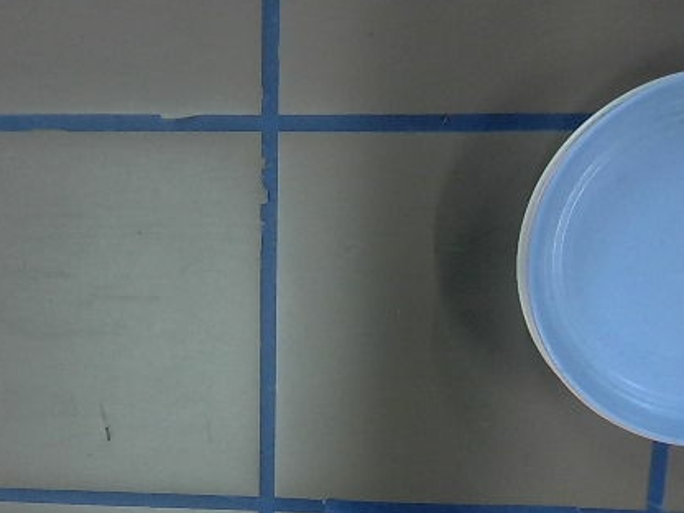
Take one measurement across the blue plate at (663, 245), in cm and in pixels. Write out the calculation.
Actual span ≈ 19.6 cm
Opposite edges: (662, 78), (662, 439)
Span in pixels = 439 - 78 = 361 px
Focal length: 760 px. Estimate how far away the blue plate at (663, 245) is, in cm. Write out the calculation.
Depth = focal length × actual span / span in pixels = 760 × 19.6 / 361 = 41.3 cm
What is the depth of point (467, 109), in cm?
43.6
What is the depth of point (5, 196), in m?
0.46
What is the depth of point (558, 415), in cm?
46.6
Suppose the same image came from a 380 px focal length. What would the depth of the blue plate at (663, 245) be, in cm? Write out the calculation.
Depth = focal length × actual span / span in pixels = 380 × 19.6 / 361 = 20.6 cm
